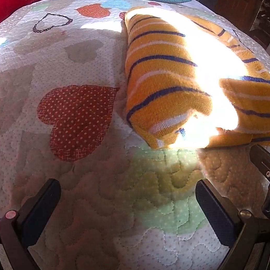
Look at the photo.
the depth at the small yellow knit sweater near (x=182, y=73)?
4.3 inches.
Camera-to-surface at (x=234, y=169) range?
5.5 inches.
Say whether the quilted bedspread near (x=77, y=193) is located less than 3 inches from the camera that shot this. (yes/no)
No.
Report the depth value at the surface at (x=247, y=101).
5.2 inches.
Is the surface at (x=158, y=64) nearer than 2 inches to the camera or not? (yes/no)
No.
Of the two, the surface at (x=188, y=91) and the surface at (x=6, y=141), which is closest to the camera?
The surface at (x=188, y=91).
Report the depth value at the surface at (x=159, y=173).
5.1 inches.
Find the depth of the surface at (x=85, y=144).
5.3 inches.
